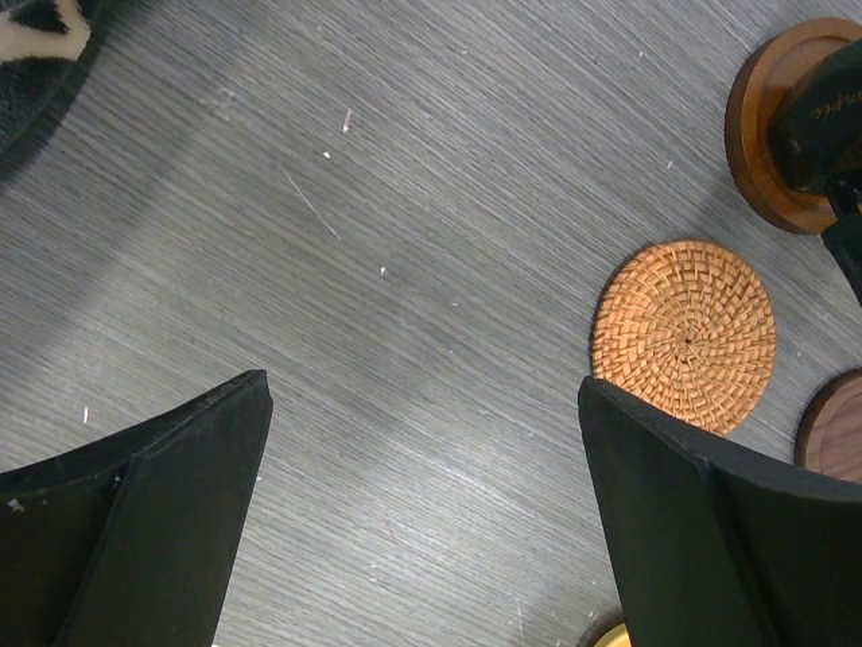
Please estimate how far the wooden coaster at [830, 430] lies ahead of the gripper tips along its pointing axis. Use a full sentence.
The wooden coaster at [830, 430] lies ahead of the gripper tips, along the gripper axis, by 58mm.
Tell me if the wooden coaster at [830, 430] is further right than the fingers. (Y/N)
Y
